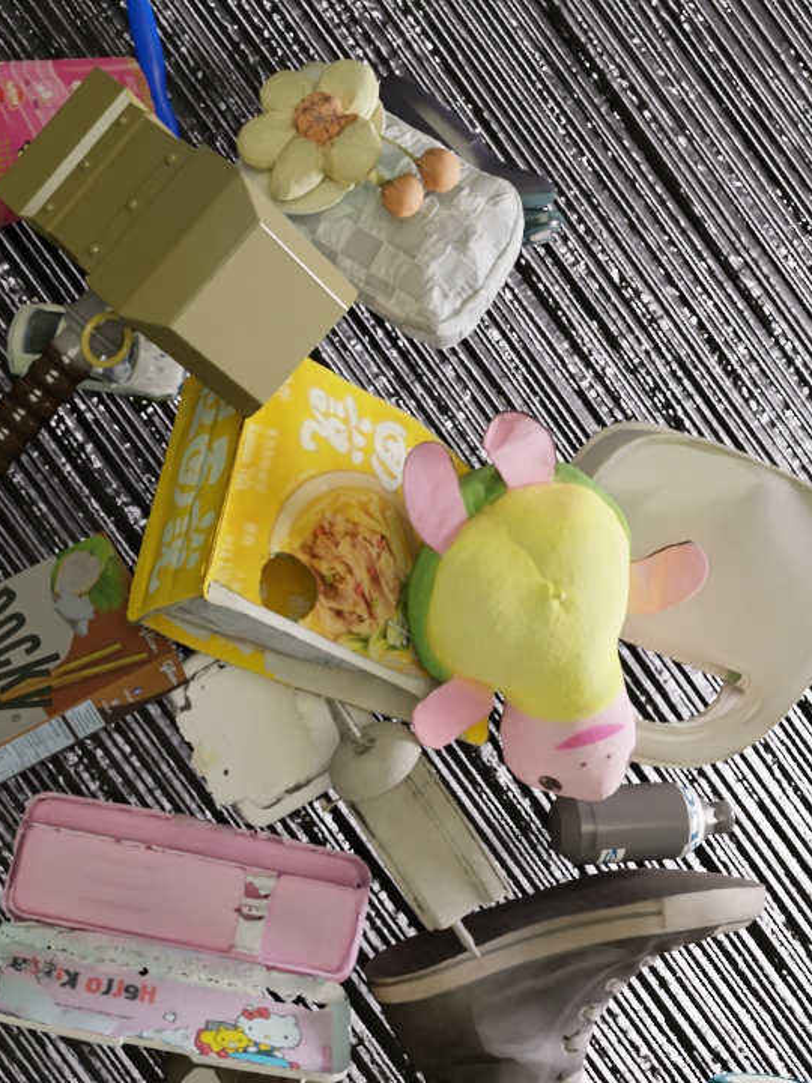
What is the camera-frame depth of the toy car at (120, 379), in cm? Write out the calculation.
Edges: (6, 335), (185, 371)
Actual size across the view ≈ 10.6 cm
Size in the image = √((185 − 6)² + (371 − 335)²) = 183 px
Focal length ≈ 1380 px
Depth = focal length × actual size / size in the image = 1380 × 10.6 / 183 = 79.9 cm
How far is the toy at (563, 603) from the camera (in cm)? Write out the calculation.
Edges: (536, 420), (536, 789)
Actual size across the view ≈ 20.0 cm
Size in the image = 789 − 420 = 369 px
Depth = focal length × actual size / size in the image = 1380 × 20.0 / 369 = 74.8 cm
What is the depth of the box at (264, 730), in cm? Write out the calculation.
Edges: (169, 695), (332, 755)
Actual size across the view ≈ 9.8 cm
Size in the image = √((332 − 169)² + (755 − 695)²) = 174 px
Depth = focal length × actual size / size in the image = 1380 × 9.8 / 174 = 77.7 cm
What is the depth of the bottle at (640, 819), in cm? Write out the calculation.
Edges: (548, 828), (734, 816)
Actual size across the view ≈ 11.2 cm
Size in the image = √((734 − 548)² + (828 − 816)²) = 186 px
Depth = focal length × actual size / size in the image = 1380 × 11.2 / 186 = 83.1 cm
